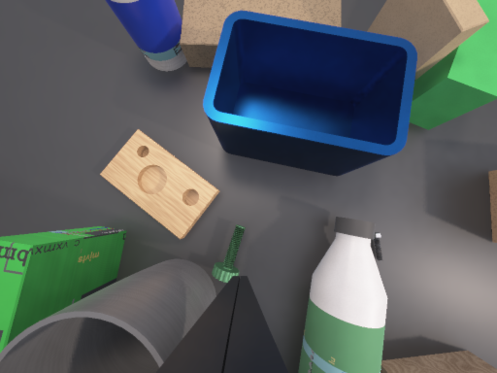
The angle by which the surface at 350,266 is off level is 33 degrees.
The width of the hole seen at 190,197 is 1.7cm.
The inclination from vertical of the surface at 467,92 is 0 degrees.
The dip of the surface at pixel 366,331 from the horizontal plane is 6 degrees.
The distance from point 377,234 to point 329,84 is 14.9cm.
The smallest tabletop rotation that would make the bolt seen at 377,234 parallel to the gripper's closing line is 85 degrees.
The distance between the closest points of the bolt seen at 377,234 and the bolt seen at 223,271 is 12.2cm.
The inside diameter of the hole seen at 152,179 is 2.9cm.
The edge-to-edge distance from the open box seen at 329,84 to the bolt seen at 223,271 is 6.9cm.
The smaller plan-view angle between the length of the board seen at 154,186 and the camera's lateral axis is 37 degrees.
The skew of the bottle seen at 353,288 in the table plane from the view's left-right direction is 79 degrees.
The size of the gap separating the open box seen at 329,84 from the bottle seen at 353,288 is 4.2cm.
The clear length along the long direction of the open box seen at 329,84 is 12.2cm.
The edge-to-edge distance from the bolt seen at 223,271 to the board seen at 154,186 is 3.4cm.
